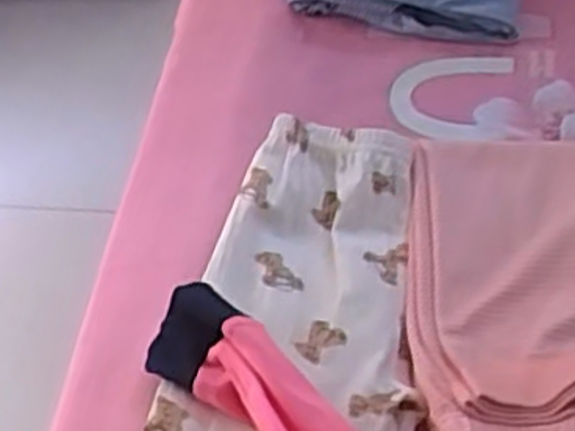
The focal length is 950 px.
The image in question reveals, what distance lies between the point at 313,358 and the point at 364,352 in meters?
0.032

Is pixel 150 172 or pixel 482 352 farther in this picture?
pixel 150 172

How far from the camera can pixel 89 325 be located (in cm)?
63.4

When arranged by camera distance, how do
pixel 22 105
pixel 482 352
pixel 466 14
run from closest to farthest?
1. pixel 482 352
2. pixel 466 14
3. pixel 22 105

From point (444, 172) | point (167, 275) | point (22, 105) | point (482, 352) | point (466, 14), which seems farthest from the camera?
point (22, 105)

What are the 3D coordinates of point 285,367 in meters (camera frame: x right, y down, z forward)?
(-0.001, 0.088, 0.545)

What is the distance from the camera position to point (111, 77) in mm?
1475

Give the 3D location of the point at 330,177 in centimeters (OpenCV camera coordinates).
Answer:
(3.0, -2.7, 67.7)

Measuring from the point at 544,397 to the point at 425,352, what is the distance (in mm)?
75

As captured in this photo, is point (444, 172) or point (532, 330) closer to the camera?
point (532, 330)

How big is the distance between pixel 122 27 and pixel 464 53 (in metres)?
0.888

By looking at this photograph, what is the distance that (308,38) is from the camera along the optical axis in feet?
2.705

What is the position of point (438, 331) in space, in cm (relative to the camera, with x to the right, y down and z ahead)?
(9.2, 7.1, 58.1)

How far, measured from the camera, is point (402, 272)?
2.051ft

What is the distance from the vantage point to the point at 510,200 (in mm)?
668

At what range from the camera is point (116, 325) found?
24.47 inches

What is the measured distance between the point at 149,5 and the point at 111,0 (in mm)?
90

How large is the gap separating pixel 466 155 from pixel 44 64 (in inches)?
39.99

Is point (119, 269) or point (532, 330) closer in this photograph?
point (532, 330)

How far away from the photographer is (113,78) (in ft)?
4.826

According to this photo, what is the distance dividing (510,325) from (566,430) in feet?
0.280

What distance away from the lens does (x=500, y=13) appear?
2.585ft

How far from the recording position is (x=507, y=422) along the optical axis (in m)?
0.531
